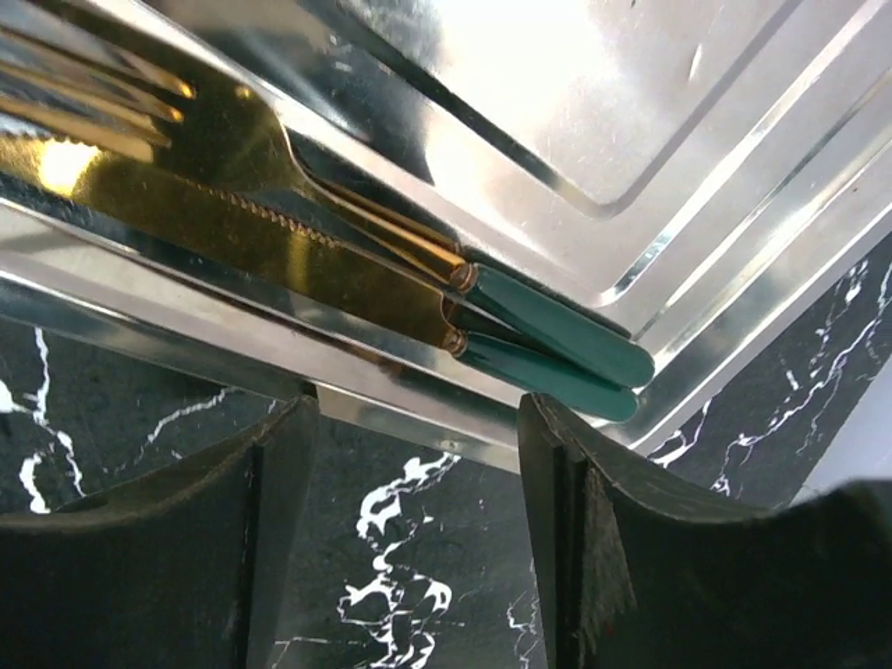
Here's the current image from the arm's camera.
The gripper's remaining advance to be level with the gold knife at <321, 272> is 1.8 cm.
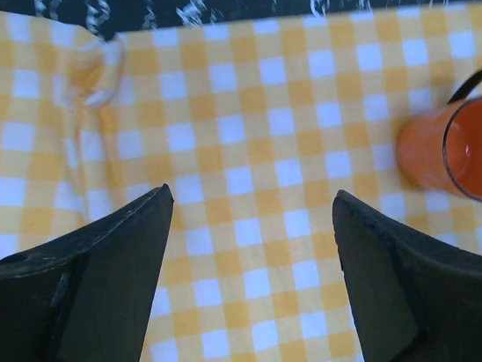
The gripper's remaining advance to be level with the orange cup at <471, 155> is 14.6 cm.
